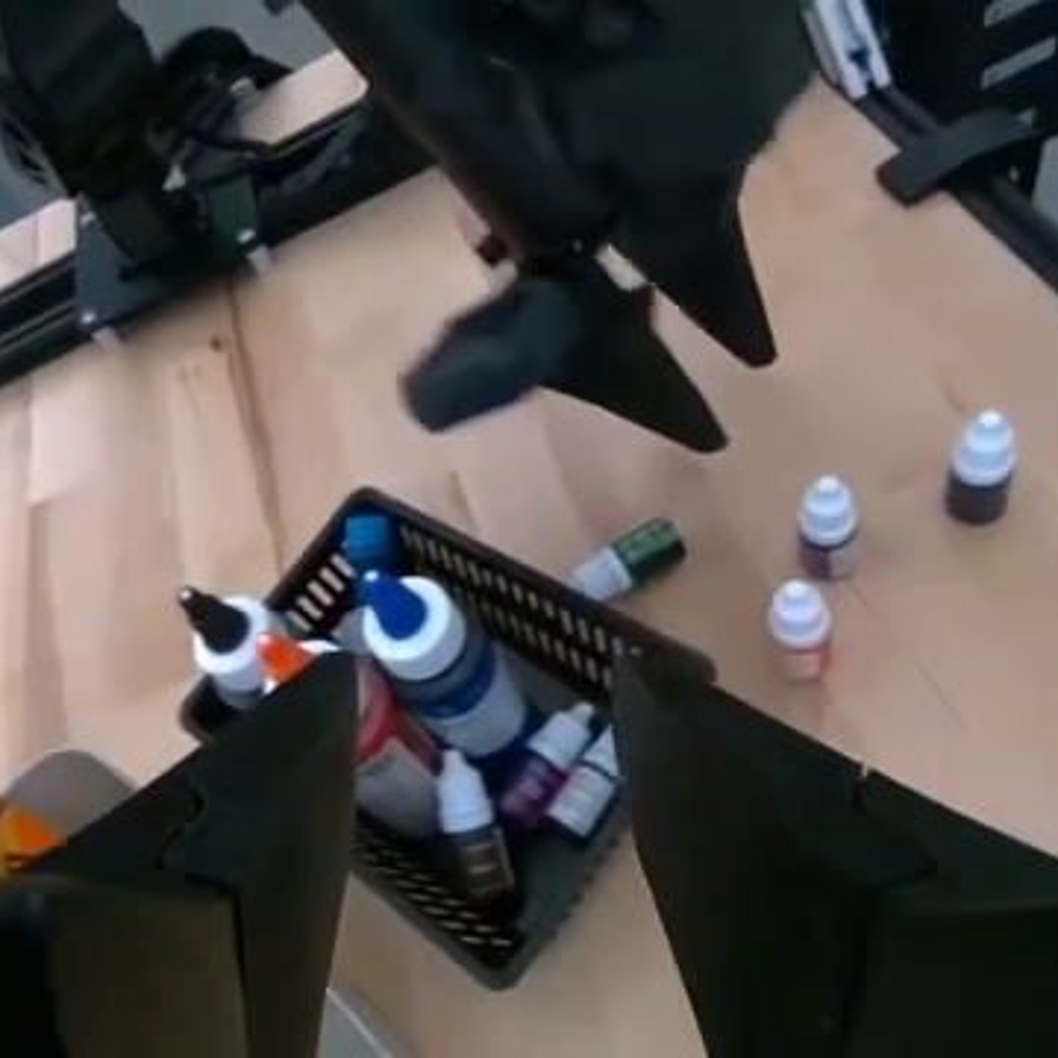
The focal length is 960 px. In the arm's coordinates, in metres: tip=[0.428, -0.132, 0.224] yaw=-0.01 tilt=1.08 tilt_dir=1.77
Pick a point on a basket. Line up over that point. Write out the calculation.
Basket: at (454, 771)
Where the gripper would land: below the picture
Error right in the picture: about -0.063 m
Error up in the picture: about 0.081 m
Picture right, in the arm's axes = (cos(yaw), sin(yaw)) = (cos(-0.01), sin(-0.01)) = (1.000, -0.010)
Picture up, in the arm's axes = (-sin(yaw), cos(yaw)) = (0.010, 1.000)
Move = error right * picture right + error up * picture up = -0.063 * (1.000, -0.010) + 0.081 * (0.010, 1.000) = (-0.062, 0.082) m
New position = tip + move = (0.428, -0.132) + (-0.062, 0.082) = (0.366, -0.050) m
Distance to move = sqrt((-0.062)^2 + 0.082^2) = 0.103 m
Lined up before moving (within 0.02 m)? 0.103 >= 0.02, so no
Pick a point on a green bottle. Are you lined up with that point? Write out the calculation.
Green bottle: at (642, 553)
Where the gripper would land: below the picture
Error right in the picture: about 0.007 m
Error up in the picture: about 0.164 m
Picture right, in the arm's axes = (cos(yaw), sin(yaw)) = (cos(-0.01), sin(-0.01)) = (1.000, -0.010)
Picture up, in the arm's axes = (-sin(yaw), cos(yaw)) = (0.010, 1.000)
Move = error right * picture right + error up * picture up = 0.007 * (1.000, -0.010) + 0.164 * (0.010, 1.000) = (0.009, 0.164) m
New position = tip + move = (0.428, -0.132) + (0.009, 0.164) = (0.437, 0.032) m
Distance to move = sqrt(0.009^2 + 0.164^2) = 0.164 m
Lined up (within 0.02 m)? 0.164 >= 0.02, so no
